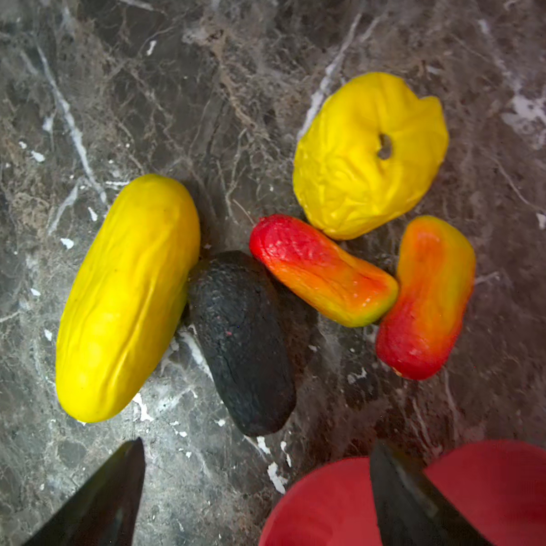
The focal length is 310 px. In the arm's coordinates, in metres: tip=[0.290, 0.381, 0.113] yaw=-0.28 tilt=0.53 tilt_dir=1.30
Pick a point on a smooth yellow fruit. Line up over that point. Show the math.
Smooth yellow fruit: at (126, 302)
Where the gripper would land: (253, 398)
Gap right in the picture ≈ -0.059 m
Gap up in the picture ≈ 0.043 m
Picture right, in the arm's axes = (cos(yaw), sin(yaw)) = (cos(-0.28), sin(-0.28)) = (0.961, -0.276)
Picture up, in the arm's axes = (-sin(yaw), cos(yaw)) = (0.276, 0.961)
Move = gap right × picture right + gap up × picture up = -0.059 × (0.961, -0.276) + 0.043 × (0.276, 0.961) = (-0.045, 0.058) m
New position = tip + move = (0.290, 0.381) + (-0.045, 0.058) = (0.245, 0.439) m
Distance to move = √((-0.045)² + 0.058²) = 0.073 m
Already lined up (within 0.02 m)? 0.073 ≥ 0.02, so no
